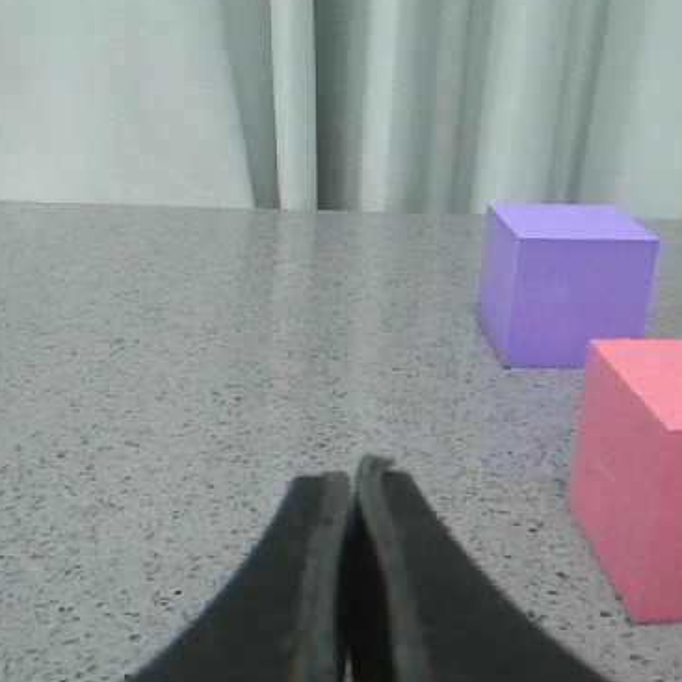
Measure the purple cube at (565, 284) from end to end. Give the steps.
True span ≈ 7.7 cm
Endpoints: (482, 283), (651, 287)
Span in the image = sqrt((651 - 482)^2 + (287 - 283)^2) = 169 px
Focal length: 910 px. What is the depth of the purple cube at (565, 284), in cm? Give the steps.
Distance = focal length * true span / span in the image = 910 * 7.7 / 169 = 41.5 cm
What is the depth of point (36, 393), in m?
0.36
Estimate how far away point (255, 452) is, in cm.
32.4
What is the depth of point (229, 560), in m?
0.27
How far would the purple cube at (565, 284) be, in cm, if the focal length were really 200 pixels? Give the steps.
Distance = focal length * true span / span in the image = 200 * 7.7 / 169 = 9.1 cm
